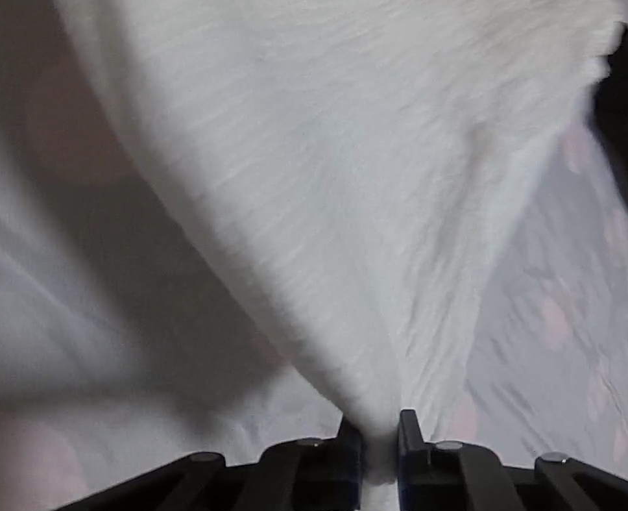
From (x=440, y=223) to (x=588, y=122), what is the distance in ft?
1.019

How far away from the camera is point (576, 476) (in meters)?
0.071

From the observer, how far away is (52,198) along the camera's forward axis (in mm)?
196

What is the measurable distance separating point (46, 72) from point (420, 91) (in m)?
0.207

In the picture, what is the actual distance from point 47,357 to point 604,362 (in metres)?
0.546

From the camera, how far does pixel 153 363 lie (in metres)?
0.220

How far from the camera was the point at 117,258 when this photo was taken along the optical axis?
213 millimetres

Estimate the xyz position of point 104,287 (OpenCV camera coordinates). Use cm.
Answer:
(-9.6, 1.3, 20.9)

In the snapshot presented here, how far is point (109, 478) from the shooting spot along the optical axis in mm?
205

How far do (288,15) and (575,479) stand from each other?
226mm

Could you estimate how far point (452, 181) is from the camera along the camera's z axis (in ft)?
0.941

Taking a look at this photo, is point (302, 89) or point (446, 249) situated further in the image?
point (446, 249)

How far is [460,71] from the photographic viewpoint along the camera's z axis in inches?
11.40

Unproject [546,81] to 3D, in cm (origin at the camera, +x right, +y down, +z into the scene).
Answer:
(15.5, -12.5, 29.6)

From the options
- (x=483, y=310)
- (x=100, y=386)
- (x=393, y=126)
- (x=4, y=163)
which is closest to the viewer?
(x=4, y=163)

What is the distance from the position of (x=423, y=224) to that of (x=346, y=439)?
18.6cm

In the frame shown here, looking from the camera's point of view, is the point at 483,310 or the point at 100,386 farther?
the point at 483,310

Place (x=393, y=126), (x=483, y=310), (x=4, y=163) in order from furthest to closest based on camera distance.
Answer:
(x=483, y=310) → (x=393, y=126) → (x=4, y=163)

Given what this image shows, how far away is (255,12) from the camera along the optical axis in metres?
0.208

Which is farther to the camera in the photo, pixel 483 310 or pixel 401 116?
pixel 483 310

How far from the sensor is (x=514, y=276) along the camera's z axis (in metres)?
0.373

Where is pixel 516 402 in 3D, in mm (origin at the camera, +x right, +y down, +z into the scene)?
(171, 125, 379)
